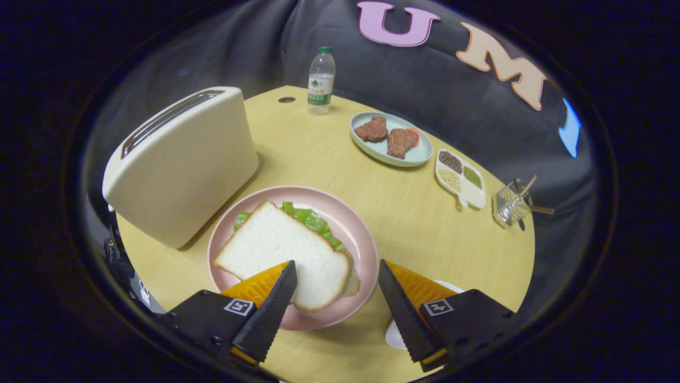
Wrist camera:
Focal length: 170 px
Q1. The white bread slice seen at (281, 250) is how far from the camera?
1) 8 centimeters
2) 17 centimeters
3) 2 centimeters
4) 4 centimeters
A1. 2

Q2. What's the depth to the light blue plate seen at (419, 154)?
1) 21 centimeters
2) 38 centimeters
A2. 2

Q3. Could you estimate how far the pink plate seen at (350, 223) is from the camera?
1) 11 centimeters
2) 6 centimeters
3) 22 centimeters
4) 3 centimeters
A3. 3

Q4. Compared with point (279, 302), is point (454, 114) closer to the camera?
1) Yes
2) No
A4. 2

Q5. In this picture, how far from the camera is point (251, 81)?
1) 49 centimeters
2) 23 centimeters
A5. 1

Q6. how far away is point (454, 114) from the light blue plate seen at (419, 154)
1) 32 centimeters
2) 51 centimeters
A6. 1

